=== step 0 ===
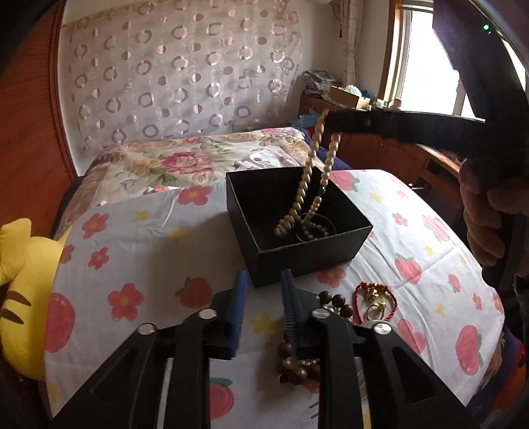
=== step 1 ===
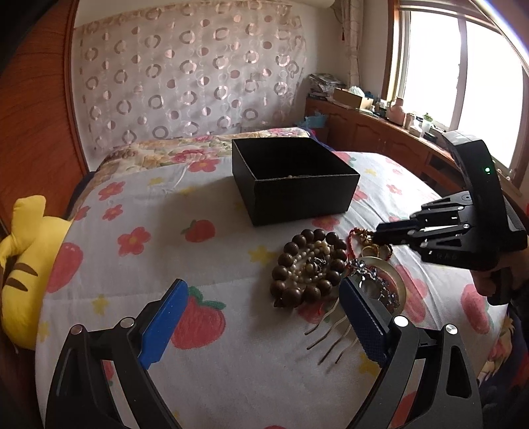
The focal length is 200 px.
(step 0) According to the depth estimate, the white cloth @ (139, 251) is 0.210m from the camera.
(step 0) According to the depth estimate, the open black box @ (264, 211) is 0.274m from the camera.
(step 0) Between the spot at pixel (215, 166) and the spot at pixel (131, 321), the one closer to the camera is the spot at pixel (131, 321).
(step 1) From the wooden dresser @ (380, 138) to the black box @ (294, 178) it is 1.536m.
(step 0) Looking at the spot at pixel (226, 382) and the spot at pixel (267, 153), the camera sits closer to the spot at pixel (226, 382).
